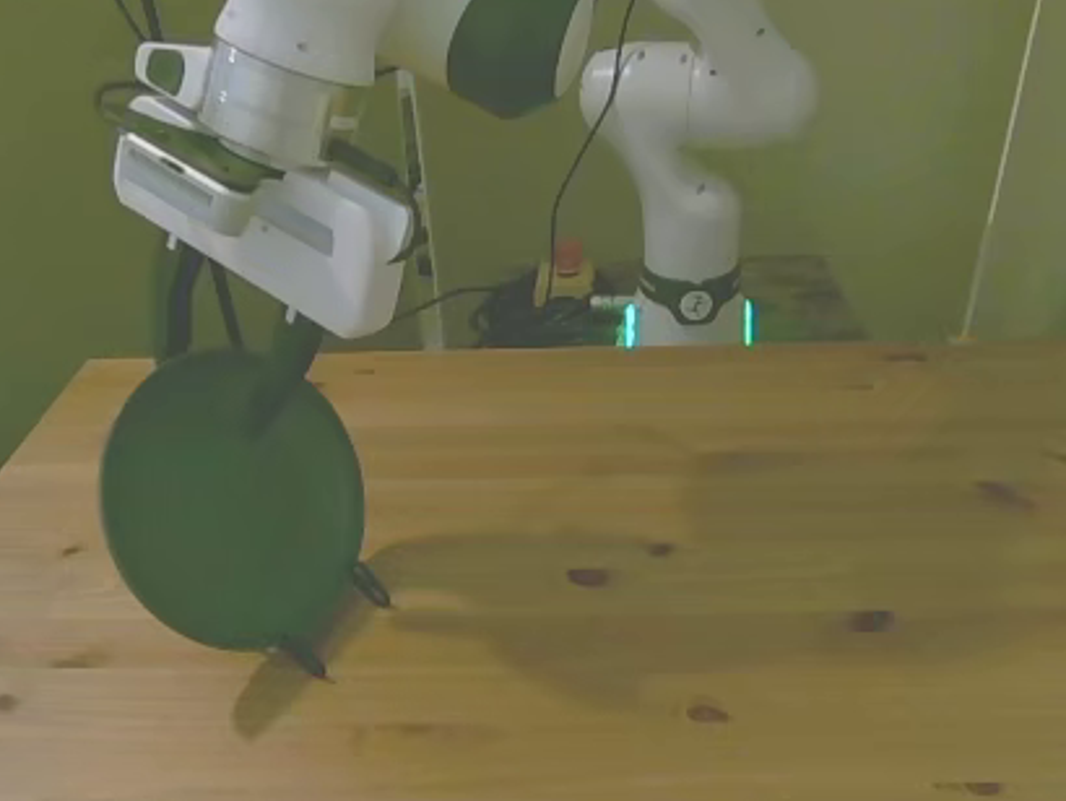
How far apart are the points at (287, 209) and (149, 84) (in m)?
0.106
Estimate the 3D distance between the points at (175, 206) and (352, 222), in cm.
13.1
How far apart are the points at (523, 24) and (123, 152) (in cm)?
25.2
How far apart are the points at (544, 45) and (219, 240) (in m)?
0.216
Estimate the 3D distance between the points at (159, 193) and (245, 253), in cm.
7.3
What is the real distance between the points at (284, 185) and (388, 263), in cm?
7.1
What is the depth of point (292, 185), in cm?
54.9
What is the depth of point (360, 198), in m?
0.533
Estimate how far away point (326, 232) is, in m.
0.549
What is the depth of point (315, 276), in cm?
55.5
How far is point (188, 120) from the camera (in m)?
0.562
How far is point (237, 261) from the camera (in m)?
0.580
